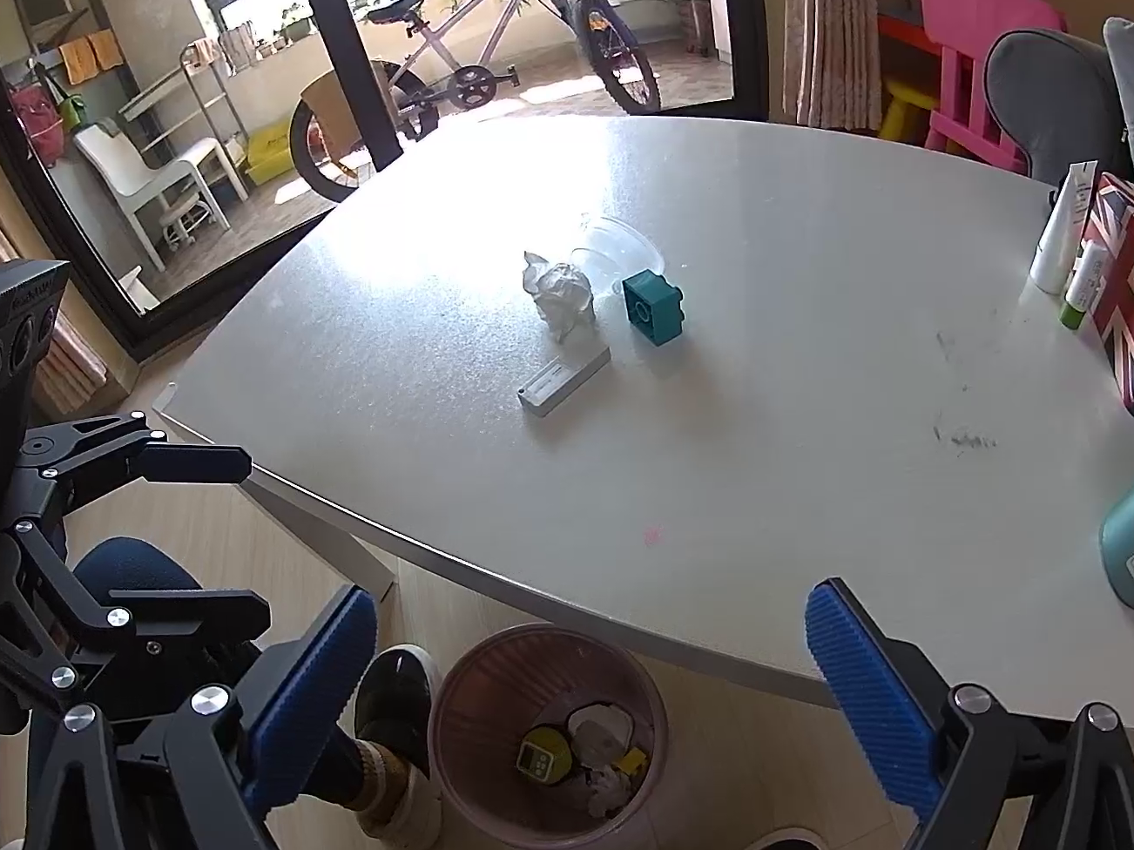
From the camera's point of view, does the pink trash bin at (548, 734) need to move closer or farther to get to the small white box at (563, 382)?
closer
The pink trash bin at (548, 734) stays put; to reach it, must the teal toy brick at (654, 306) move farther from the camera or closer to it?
farther
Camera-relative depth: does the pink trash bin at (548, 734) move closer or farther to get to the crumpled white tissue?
closer
